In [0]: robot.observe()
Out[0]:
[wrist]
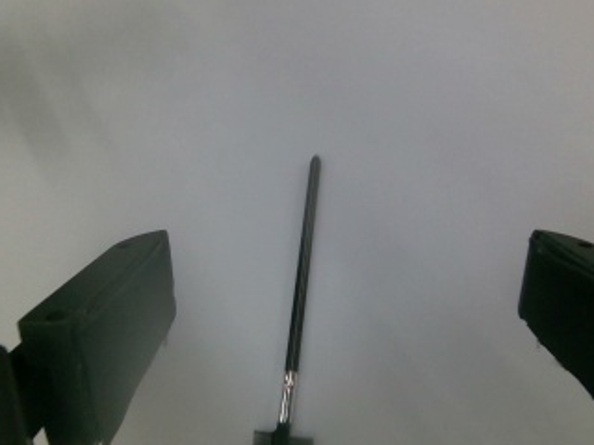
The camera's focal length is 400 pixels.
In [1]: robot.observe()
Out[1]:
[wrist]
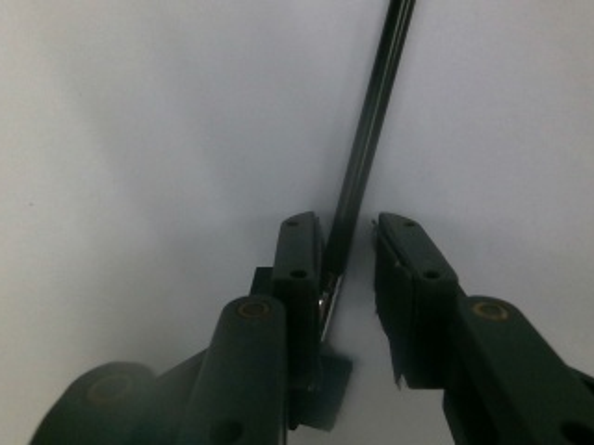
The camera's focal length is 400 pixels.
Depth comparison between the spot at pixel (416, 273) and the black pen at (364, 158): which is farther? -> black pen at (364, 158)
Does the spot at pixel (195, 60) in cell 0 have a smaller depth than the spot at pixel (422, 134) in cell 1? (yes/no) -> no
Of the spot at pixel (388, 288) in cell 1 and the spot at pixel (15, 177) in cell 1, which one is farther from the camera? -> spot at pixel (15, 177) in cell 1
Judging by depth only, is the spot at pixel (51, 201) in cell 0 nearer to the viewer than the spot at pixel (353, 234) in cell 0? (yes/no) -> no
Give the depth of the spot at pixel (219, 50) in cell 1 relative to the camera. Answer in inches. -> 4.1
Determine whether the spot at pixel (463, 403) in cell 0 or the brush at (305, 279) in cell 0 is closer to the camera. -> spot at pixel (463, 403) in cell 0
